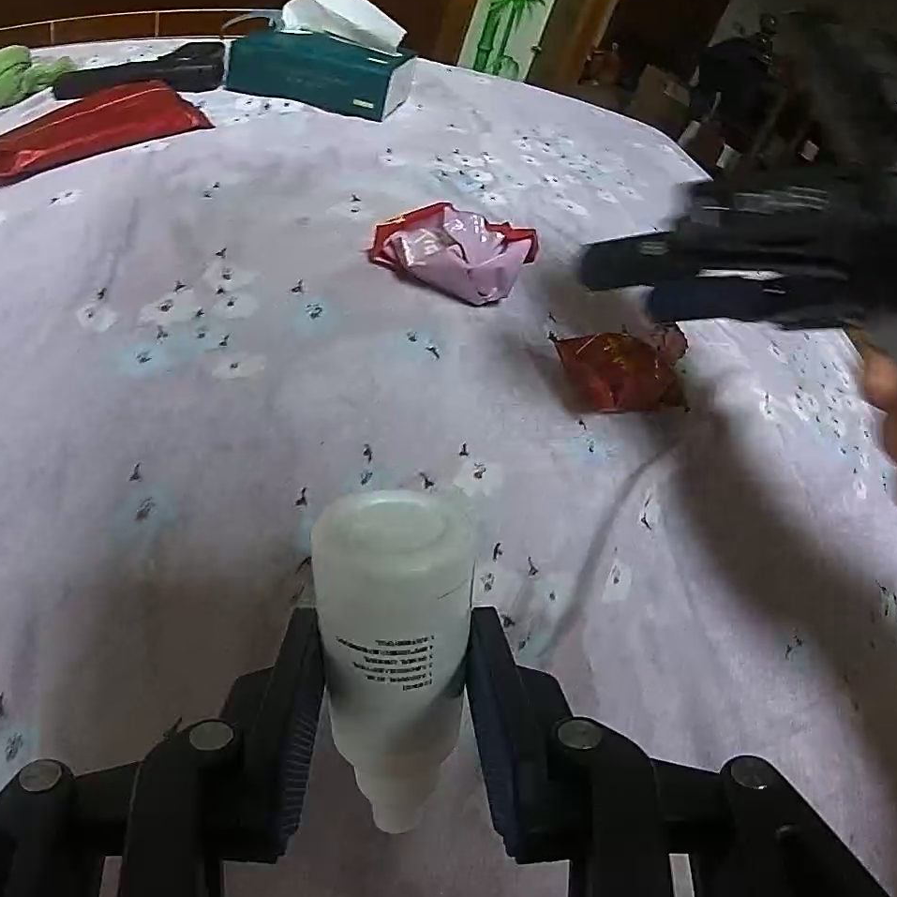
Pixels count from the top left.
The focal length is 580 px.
- Is there a white plastic bottle in this image? Write 1 for yes and 0 for no.
- 1
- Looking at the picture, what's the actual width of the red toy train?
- not found
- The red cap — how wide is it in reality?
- not found
